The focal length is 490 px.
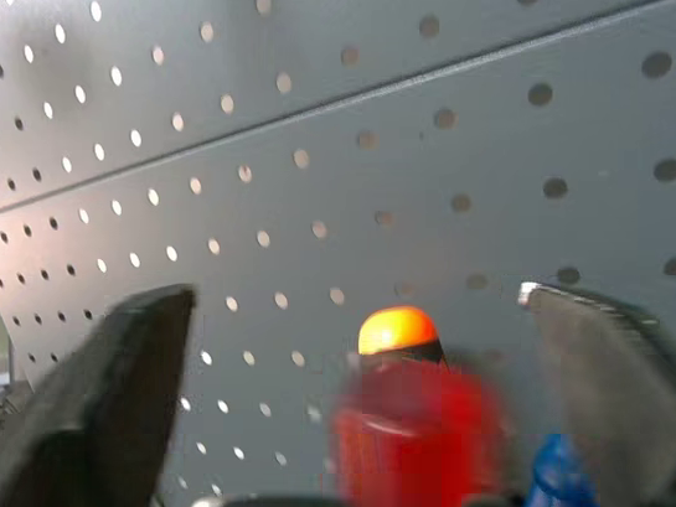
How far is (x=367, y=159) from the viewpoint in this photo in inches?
6.67

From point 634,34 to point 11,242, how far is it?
0.300 meters

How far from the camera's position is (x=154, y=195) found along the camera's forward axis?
0.702ft

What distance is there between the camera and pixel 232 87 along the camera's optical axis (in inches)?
7.21

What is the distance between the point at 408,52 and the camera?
0.505 feet

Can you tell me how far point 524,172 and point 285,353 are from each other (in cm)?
11.7

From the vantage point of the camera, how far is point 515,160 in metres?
0.149

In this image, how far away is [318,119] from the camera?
0.173m

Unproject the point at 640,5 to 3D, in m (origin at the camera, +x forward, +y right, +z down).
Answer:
(0.126, 0.077, -0.063)

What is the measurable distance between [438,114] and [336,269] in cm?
6.7

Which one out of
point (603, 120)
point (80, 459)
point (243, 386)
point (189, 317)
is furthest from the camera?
point (243, 386)

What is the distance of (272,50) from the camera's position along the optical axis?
0.566 feet

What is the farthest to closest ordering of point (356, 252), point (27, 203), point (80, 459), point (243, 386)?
1. point (27, 203)
2. point (243, 386)
3. point (356, 252)
4. point (80, 459)

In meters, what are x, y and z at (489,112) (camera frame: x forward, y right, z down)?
(0.149, 0.046, -0.043)

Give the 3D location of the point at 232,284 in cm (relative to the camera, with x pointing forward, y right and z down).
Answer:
(20.8, -4.5, 1.3)

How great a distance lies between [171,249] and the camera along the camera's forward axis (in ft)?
0.716

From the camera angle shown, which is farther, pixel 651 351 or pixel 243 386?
pixel 243 386

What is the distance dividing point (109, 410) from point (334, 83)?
13.3cm

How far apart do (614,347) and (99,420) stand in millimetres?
75

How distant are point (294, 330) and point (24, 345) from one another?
201mm

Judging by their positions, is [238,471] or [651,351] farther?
[238,471]

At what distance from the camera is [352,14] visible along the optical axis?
158 millimetres

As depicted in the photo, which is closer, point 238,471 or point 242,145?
point 242,145
